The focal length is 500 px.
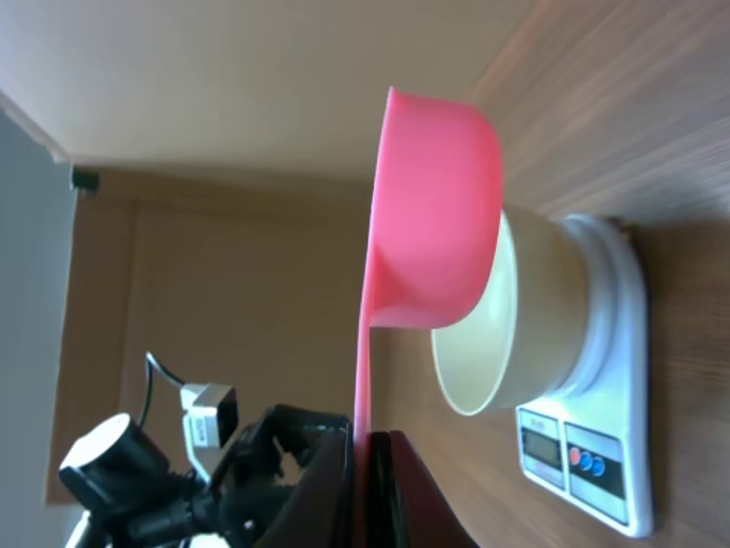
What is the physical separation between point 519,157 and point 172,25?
1.487 ft

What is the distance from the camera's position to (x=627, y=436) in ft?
1.007

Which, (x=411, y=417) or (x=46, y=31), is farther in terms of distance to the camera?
(x=411, y=417)

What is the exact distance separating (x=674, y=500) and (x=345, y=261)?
0.925m

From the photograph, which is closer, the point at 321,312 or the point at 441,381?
the point at 441,381

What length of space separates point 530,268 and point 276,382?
0.920m

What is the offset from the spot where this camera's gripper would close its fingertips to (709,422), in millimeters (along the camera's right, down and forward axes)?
(193, 49, 178)

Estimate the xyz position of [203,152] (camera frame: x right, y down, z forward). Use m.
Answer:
(-0.341, -0.255, 1.040)

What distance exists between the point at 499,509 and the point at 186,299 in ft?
2.784

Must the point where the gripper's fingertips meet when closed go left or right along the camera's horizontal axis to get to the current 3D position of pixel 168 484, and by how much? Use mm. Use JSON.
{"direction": "left", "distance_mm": 171}

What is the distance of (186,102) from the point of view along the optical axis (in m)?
0.814

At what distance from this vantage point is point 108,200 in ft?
3.717

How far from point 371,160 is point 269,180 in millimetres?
273

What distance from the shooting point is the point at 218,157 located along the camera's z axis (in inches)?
41.96

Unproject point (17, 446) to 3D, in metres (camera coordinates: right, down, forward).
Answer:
(-1.668, 0.829, 2.358)

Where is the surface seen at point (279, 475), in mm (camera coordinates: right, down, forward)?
(-81, 191, 467)

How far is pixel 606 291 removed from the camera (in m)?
0.322

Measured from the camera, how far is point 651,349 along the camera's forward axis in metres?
0.320

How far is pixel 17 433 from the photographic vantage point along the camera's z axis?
2.361 meters

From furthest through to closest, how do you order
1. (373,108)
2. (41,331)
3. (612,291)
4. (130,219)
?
1. (41,331)
2. (130,219)
3. (373,108)
4. (612,291)

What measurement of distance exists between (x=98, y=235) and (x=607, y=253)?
111.2 centimetres

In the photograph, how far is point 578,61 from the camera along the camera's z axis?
0.439m

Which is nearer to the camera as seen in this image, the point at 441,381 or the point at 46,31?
the point at 441,381

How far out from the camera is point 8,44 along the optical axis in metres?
0.678

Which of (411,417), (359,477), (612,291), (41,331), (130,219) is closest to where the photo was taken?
(359,477)

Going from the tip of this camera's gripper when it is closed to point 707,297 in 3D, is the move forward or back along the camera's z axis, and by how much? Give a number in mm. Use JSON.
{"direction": "forward", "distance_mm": 186}

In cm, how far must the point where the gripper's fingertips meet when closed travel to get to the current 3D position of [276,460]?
40.7
